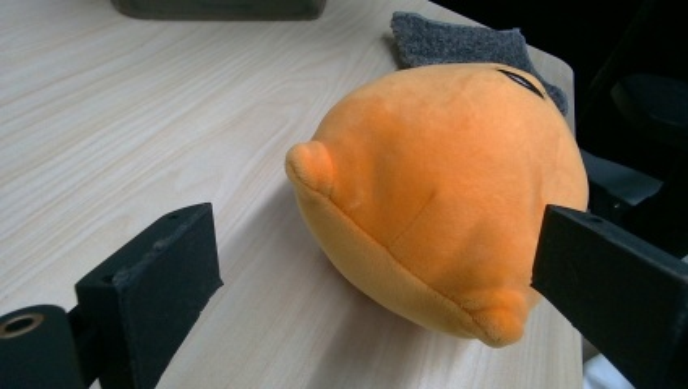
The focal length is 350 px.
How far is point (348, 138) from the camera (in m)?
0.139
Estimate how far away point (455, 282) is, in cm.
12.2
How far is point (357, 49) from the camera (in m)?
0.350
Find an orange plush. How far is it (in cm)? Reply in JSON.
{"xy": [438, 187], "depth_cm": 12.2}
